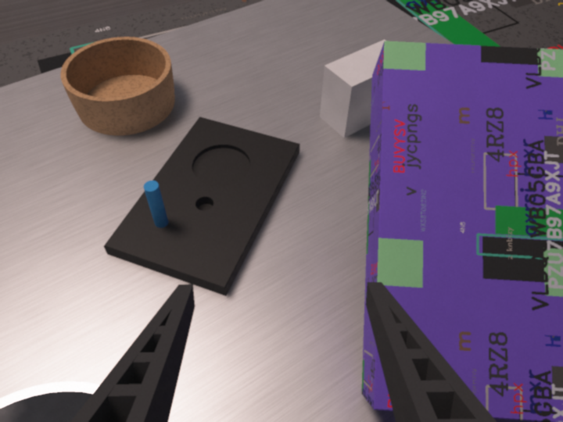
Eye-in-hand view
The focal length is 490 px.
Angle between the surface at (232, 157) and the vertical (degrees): 90
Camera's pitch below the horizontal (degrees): 51
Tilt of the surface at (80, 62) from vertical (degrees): 2
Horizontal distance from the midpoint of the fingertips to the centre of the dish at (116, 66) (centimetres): 23.4
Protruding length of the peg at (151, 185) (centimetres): 3.0
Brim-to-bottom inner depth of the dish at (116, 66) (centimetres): 2.8
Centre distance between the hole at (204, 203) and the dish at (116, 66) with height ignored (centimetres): 11.7
